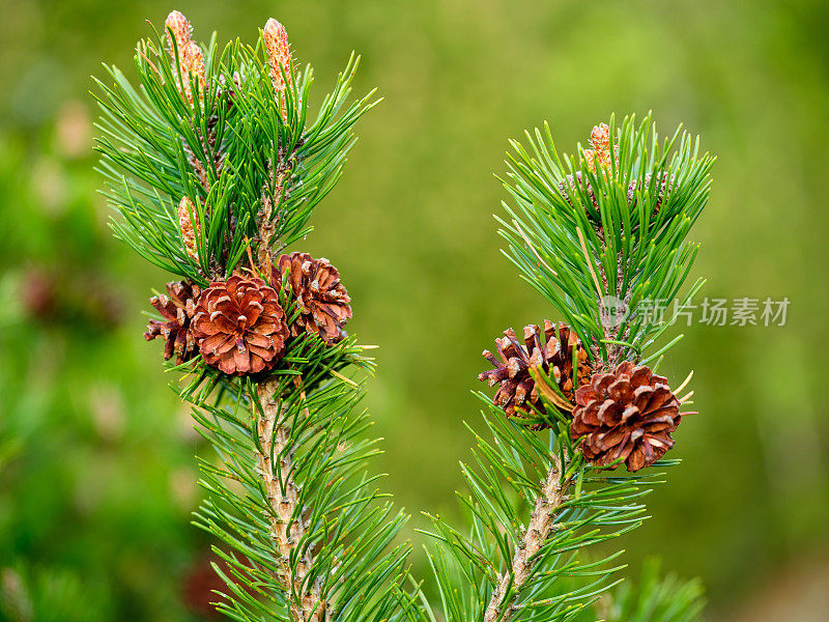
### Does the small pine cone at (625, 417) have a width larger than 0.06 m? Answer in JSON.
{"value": false}

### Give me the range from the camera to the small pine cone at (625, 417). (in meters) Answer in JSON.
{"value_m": 0.335}

